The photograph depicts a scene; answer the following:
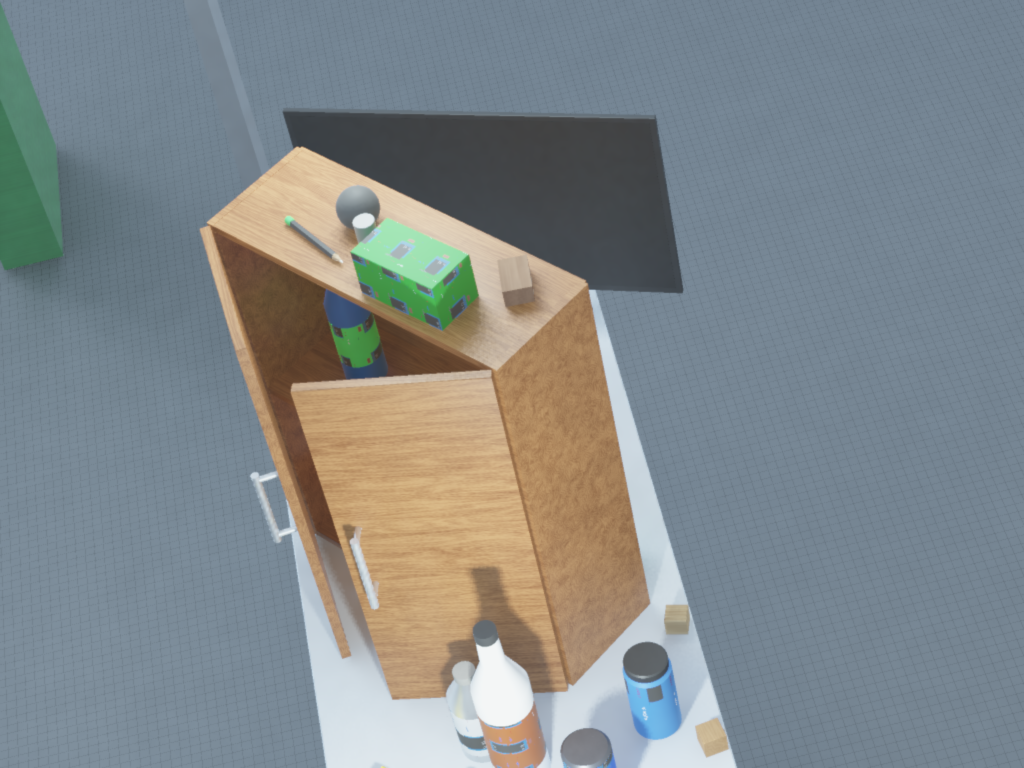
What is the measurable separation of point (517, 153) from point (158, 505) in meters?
1.559

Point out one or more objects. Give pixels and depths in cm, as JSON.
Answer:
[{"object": "block", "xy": [516, 280], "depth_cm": 299.1}, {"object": "bottle", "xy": [355, 338], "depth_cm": 331.2}]

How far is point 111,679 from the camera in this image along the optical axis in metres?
4.542

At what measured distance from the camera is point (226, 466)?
4872 mm

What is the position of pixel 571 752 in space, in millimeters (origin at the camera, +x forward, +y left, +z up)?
(3141, -76, -468)

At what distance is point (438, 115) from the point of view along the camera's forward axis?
353.6 cm

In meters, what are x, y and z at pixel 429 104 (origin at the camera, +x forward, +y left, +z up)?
(5.552, 0.185, 0.628)

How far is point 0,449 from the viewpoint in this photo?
500.9 cm

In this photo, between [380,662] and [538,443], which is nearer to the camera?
[538,443]

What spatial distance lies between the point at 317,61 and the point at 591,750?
9.557 ft

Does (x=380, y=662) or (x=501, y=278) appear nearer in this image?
(x=501, y=278)

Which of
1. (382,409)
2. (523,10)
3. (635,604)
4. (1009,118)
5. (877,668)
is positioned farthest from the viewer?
(523,10)

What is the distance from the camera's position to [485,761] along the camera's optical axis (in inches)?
129.95

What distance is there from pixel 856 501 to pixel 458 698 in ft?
4.956

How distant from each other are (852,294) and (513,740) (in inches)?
77.69

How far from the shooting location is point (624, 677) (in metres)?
3.212

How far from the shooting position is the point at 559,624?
3273mm

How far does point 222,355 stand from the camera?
16.713 ft
